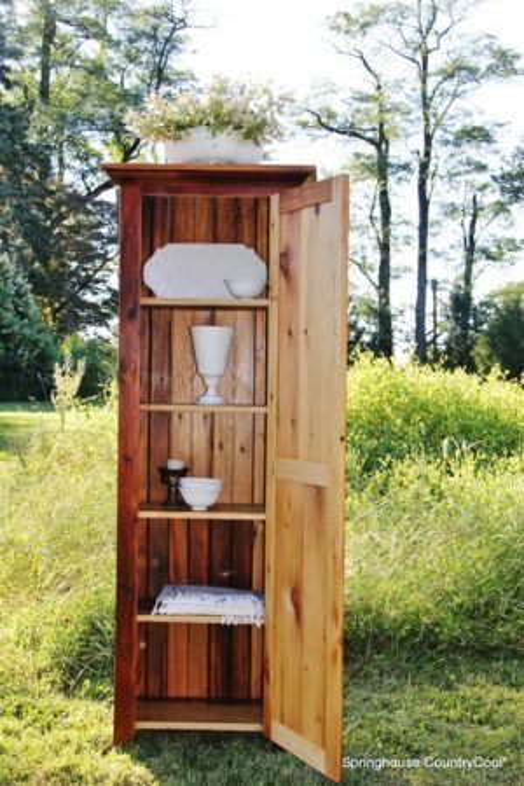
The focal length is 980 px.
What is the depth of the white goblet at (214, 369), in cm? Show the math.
Endpoints: (211, 325), (211, 404)
Actual size ≈ 26.5 cm
Size in the image = 404 - 325 = 79 px
Depth = focal length · actual size / size in the image = 980 · 26.5 / 79 = 328.7 cm
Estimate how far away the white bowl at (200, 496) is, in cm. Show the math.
Endpoints: (179, 490), (222, 490)
Actual size ≈ 14.0 cm
Size in the image = 222 - 179 = 43 px
Depth = focal length · actual size / size in the image = 980 · 14.0 / 43 = 319.1 cm
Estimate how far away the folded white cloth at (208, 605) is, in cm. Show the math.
Endpoints: (155, 600), (264, 609)
Actual size ≈ 35.6 cm
Size in the image = √((264 - 155)² + (609 - 600)²) = 109 px
Depth = focal length · actual size / size in the image = 980 · 35.6 / 109 = 320.1 cm
